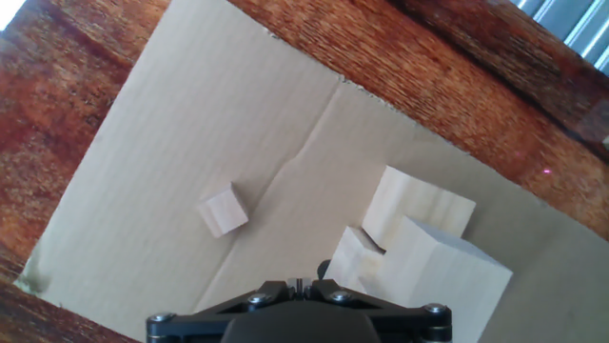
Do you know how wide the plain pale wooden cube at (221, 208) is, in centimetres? about 3.2 centimetres
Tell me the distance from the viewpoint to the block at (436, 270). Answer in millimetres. about 278 millimetres
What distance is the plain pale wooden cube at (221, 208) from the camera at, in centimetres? about 34.0 centimetres
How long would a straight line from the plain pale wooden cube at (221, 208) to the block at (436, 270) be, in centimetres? about 16.7 centimetres
